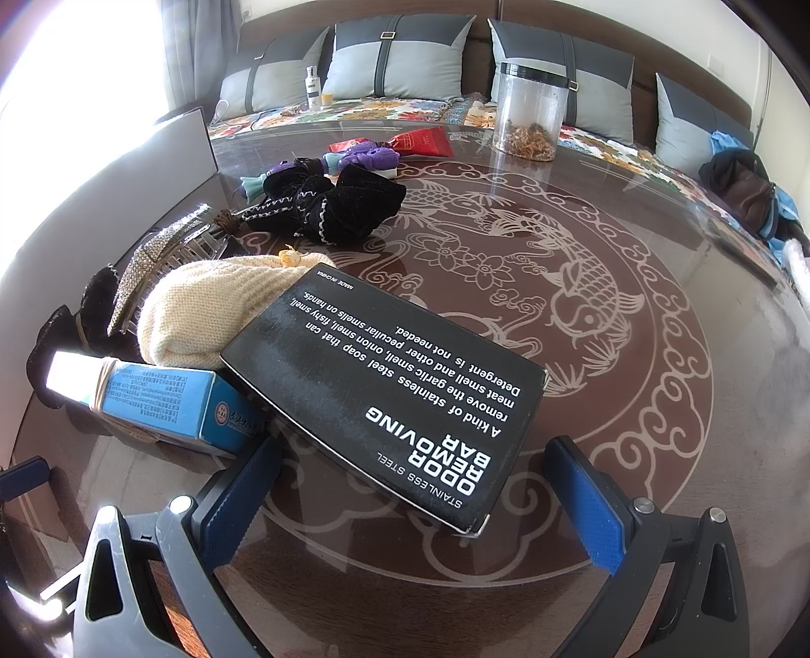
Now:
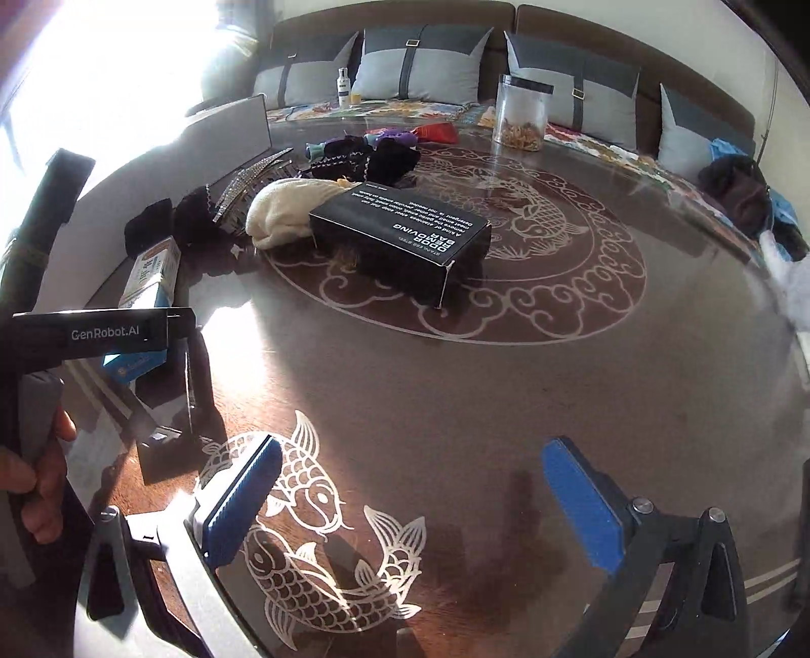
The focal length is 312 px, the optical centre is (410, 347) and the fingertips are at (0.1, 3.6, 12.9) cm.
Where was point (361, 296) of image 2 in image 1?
[329, 510]
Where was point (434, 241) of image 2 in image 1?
[450, 461]
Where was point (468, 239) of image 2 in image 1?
[513, 442]
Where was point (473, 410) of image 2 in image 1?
out of view
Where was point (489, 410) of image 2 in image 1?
out of view
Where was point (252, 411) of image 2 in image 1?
out of view
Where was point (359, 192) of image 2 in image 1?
[303, 296]
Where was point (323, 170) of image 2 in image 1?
[262, 222]
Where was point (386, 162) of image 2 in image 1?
[351, 208]
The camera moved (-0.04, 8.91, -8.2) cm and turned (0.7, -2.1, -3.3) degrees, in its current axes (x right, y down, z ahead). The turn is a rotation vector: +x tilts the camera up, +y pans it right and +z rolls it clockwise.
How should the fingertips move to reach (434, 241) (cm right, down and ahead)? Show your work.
Match in image 1: (450, 461)
Lens distortion: small
Without the rotation = (450, 461) rotated by (-0.7, 2.1, 3.3) degrees = (455, 468)
Parallax in y = 468 - 241 = 227 px
Pixels from centre = 468 - 347 = 121 px
Depth = (focal length * move down - pixels from centre * move ahead) / parallax = (312 * 8.91 - 121 * (-8.2)) / 227 = (2779.92 - (-992.2)) / 227 = 3772.12 / 227 = 16.6 cm
Right of the camera ~ 1.3 cm
Down from the camera ~ -5.9 cm
Offset = (right, down, depth) - fingertips = (1.3, -5.9, 16.6) - (0.1, 3.6, 12.9) = (1.2, -9.5, 3.7) cm
Between the fingers? no
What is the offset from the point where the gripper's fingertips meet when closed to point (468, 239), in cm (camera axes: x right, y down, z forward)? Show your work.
Match in image 1: (513, 442)
Lens distortion: small
Without the rotation = (513, 442) rotated by (-0.7, 2.1, 3.3) degrees = (520, 454)
Parallax in y = 454 - 239 = 215 px
Pixels from centre = 454 - 347 = 107 px
Depth = (focal length * move down - pixels from centre * move ahead) / parallax = (312 * 8.91 - 107 * (-8.2)) / 215 = (2779.92 - (-877.4)) / 215 = 3657.32 / 215 = 17.0 cm
Right of the camera ~ 3.3 cm
Down from the camera ~ -6.2 cm
Offset = (right, down, depth) - fingertips = (3.3, -6.2, 17.0) - (0.1, 3.6, 12.9) = (3.2, -9.8, 4.1) cm
Between the fingers? no
